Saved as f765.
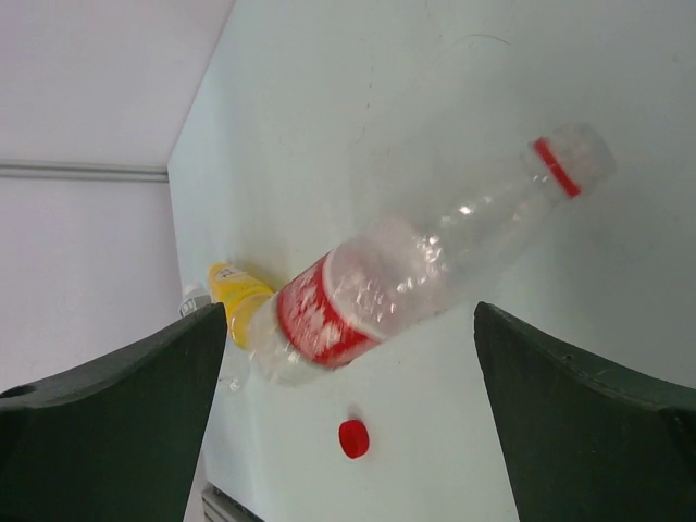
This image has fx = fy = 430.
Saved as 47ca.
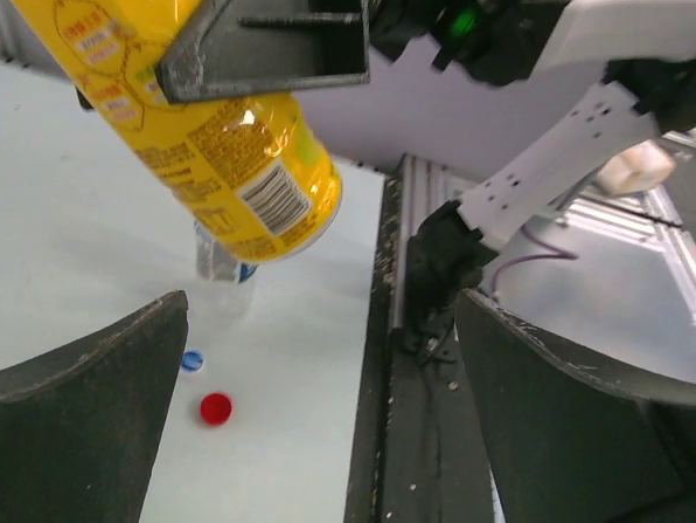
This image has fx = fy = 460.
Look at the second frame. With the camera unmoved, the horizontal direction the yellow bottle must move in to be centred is right.
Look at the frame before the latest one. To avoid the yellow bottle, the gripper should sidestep right.
